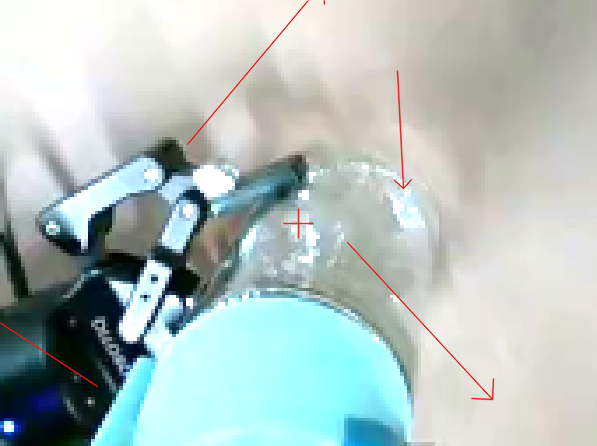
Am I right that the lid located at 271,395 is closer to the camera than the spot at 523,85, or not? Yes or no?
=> Yes.
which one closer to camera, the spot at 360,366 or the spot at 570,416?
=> spot at 360,366
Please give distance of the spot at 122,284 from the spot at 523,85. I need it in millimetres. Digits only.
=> 187
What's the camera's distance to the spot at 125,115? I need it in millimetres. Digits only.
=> 338
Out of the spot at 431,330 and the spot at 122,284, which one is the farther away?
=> spot at 431,330
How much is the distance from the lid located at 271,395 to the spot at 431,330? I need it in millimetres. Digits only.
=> 206
